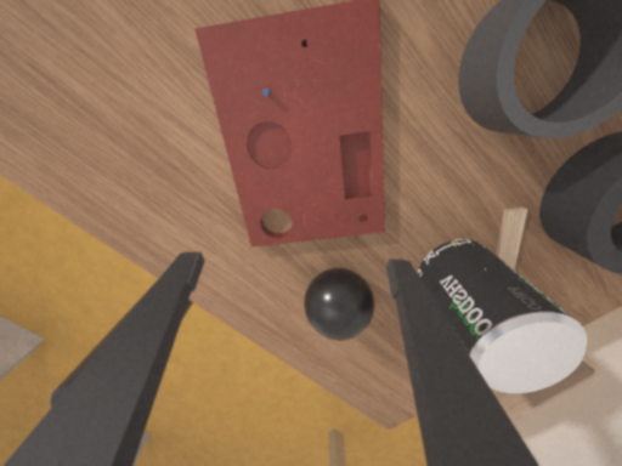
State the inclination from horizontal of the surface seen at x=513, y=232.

0°

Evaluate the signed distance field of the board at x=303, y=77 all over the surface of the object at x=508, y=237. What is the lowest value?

112 millimeters

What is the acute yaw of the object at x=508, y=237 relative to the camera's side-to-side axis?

82°

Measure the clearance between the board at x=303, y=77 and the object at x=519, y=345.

54 millimeters

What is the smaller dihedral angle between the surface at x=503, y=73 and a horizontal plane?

2°

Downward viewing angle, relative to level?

65°

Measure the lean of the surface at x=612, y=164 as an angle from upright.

0°

